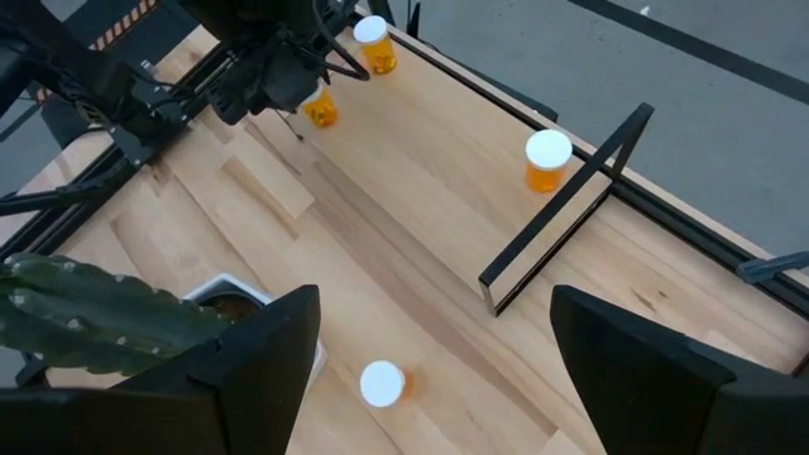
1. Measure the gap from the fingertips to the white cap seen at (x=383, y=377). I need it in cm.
34.2
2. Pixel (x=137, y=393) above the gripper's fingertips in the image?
no
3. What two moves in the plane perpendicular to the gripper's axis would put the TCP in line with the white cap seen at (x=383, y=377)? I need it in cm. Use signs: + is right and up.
-2.8, -23.5
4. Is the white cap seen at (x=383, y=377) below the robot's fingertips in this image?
yes
